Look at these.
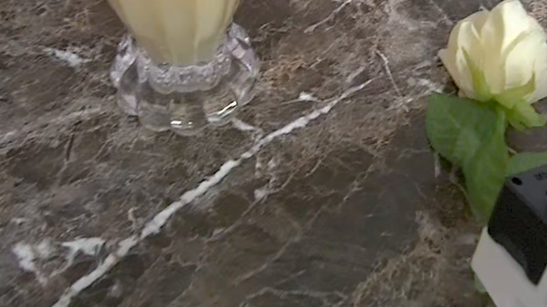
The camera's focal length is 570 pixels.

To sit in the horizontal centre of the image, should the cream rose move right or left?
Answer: Left
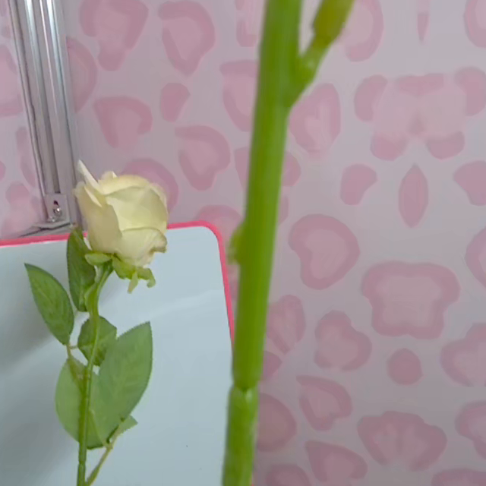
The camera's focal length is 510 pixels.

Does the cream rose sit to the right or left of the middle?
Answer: Left
